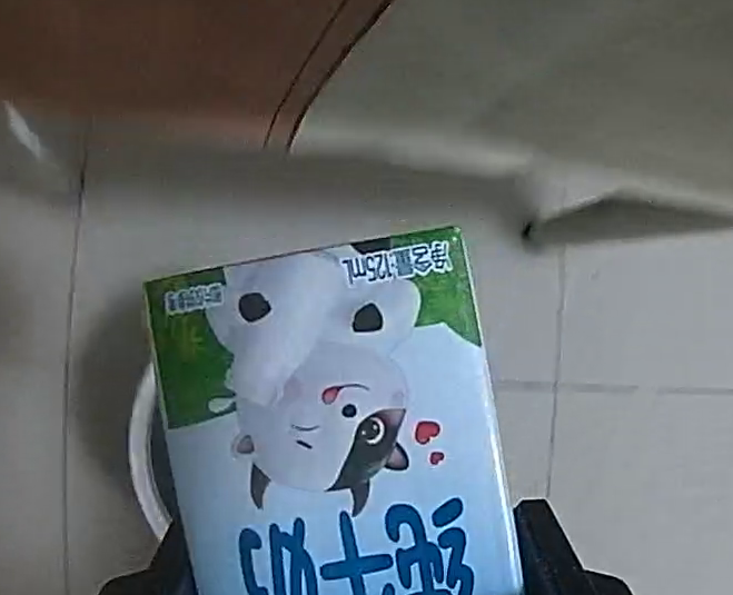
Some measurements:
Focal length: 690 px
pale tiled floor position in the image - (x=667, y=338)
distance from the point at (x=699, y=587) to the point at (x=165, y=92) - 107 cm.
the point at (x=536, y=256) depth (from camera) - 87 cm.
